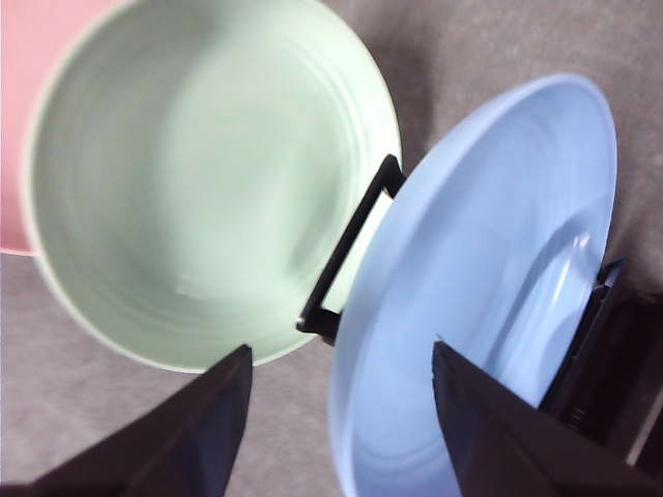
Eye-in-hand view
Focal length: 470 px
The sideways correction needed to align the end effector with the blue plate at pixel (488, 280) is 7cm to the right.
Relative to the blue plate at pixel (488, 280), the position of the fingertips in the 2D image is lower.
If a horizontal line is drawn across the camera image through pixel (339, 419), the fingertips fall above it.
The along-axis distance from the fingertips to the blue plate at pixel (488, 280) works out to 9cm.
